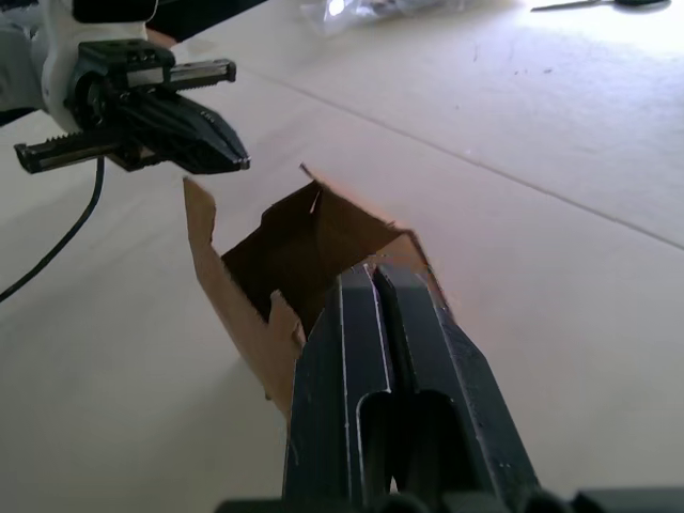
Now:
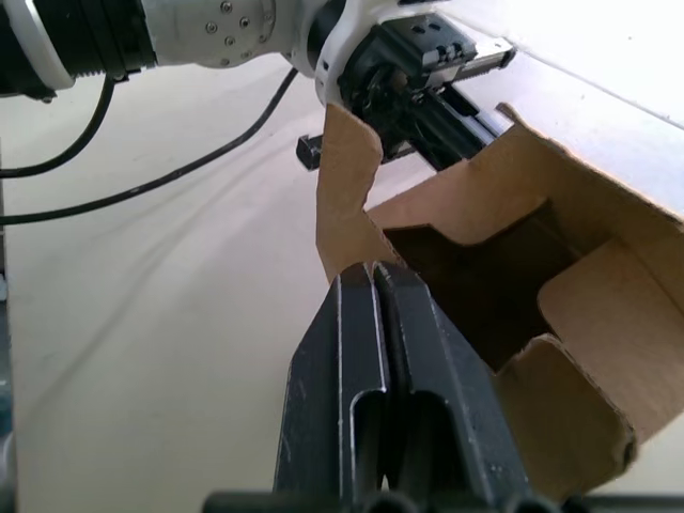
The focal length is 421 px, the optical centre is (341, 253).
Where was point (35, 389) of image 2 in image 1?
out of view
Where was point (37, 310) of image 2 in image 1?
out of view
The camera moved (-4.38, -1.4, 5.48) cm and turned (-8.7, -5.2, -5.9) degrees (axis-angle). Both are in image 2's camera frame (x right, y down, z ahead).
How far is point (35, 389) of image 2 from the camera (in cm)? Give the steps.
Match in image 1: out of view, so can't triangulate
Depth by eye ≈ 20.2 cm
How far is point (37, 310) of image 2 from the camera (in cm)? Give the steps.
Match in image 1: out of view, so can't triangulate
Depth by eye ≈ 23.3 cm
